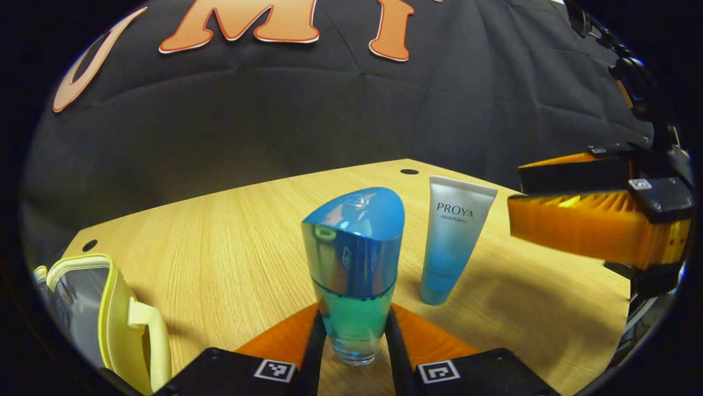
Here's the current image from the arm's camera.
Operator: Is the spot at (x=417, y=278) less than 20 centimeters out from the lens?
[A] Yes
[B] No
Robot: B
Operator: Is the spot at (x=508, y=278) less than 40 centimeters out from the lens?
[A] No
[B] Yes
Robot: B
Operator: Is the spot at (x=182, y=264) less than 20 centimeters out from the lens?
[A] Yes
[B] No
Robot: B
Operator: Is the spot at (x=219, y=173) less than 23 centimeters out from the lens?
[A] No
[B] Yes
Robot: A
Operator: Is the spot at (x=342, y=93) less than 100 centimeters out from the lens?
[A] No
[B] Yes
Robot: B
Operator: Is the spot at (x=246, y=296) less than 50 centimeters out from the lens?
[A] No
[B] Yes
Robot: B
